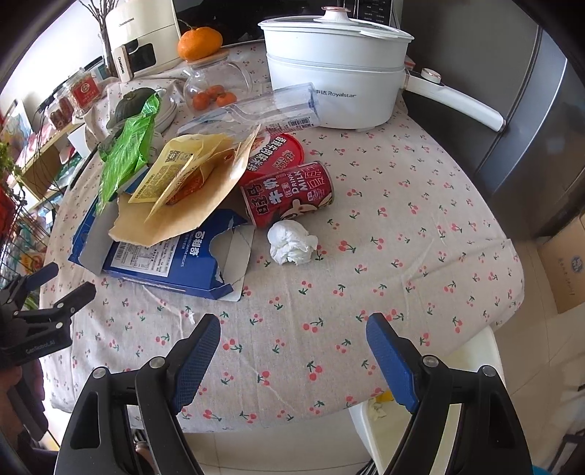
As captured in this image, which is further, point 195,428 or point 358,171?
point 358,171

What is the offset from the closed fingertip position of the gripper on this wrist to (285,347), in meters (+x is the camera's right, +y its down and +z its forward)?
(-0.008, 0.043, 0.058)

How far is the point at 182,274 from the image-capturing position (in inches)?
7.67

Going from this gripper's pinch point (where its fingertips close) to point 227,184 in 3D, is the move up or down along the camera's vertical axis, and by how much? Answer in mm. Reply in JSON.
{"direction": "up", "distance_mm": 96}

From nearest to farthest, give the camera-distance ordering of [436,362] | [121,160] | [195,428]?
[436,362] → [195,428] → [121,160]

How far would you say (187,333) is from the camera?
7.62 inches

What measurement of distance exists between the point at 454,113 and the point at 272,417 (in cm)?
65.7

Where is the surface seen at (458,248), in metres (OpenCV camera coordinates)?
(0.194, -0.010, 0.215)

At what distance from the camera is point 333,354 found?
18.2cm

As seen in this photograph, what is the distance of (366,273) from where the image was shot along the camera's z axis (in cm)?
21.1

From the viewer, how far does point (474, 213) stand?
0.236 meters

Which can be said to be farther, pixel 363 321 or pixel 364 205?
pixel 364 205

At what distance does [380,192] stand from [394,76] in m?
0.181

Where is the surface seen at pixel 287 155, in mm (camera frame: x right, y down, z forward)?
(-8, -127, 263)

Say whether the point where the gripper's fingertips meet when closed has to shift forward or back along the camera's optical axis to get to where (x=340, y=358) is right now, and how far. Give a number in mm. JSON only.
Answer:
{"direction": "forward", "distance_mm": 51}

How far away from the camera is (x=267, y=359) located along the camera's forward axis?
0.183m

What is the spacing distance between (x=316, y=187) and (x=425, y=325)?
0.171 meters

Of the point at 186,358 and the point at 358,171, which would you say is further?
the point at 358,171

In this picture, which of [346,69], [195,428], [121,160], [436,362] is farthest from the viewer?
[346,69]

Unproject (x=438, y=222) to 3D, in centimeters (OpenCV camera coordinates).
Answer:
(17.6, -4.2, 23.3)

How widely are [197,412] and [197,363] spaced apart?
134 mm

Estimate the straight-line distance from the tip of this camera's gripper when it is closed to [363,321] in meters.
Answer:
0.092

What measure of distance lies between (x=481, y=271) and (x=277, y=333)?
9.64 inches

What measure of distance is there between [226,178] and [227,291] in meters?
0.104

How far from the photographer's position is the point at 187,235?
0.212 meters

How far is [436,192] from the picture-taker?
0.254 m

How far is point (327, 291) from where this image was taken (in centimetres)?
20.8
